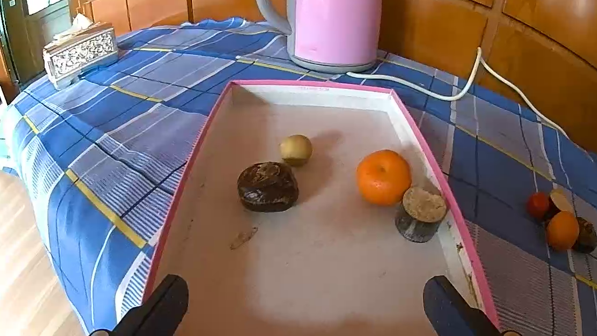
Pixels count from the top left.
> Give the pixel coordinates of a dark brown fruit.
x=267, y=187
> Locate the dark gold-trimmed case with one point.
This photo doesn't show any dark gold-trimmed case.
> At which pixel can you see a pink-rimmed tray, and how far away, in inches?
x=445, y=185, 7.7 inches
